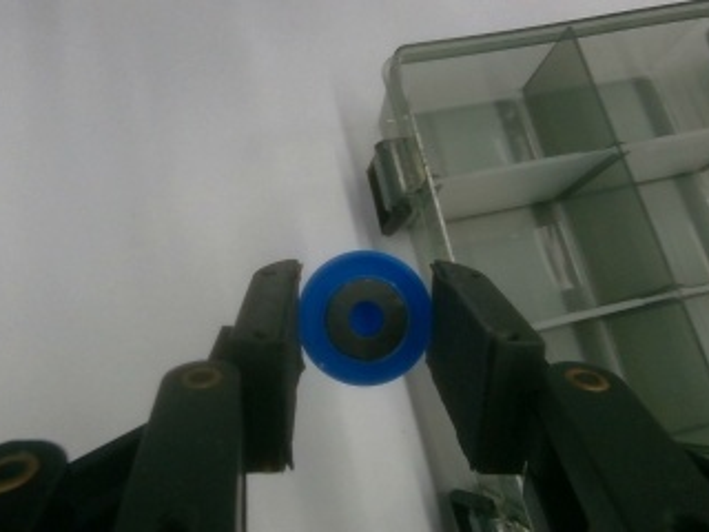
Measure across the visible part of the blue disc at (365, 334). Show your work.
True size ≈ 2.4 cm
Edge pixels: (365, 251), (365, 384)
Size in the image = 384 - 251 = 133 px
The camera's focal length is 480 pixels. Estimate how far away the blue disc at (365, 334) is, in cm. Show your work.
Distance from the camera = focal length * true size / size in the image = 480 * 2.4 / 133 = 8.7 cm
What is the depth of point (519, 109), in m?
0.199
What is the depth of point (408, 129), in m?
0.152
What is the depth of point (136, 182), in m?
0.185
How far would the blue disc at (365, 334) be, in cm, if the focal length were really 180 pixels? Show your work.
Distance from the camera = focal length * true size / size in the image = 180 * 2.4 / 133 = 3.2 cm
